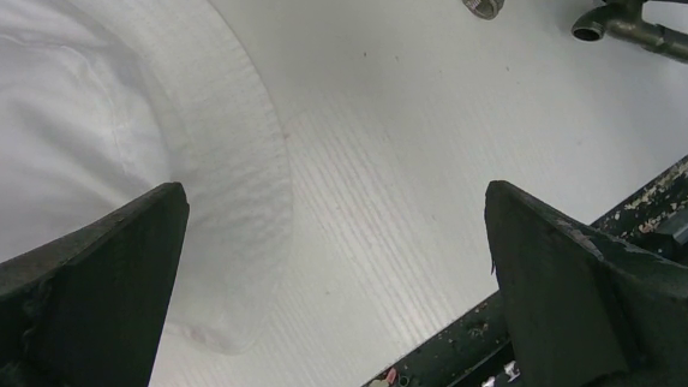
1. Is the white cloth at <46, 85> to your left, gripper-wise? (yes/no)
yes
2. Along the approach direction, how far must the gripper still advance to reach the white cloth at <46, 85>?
6.3 centimeters
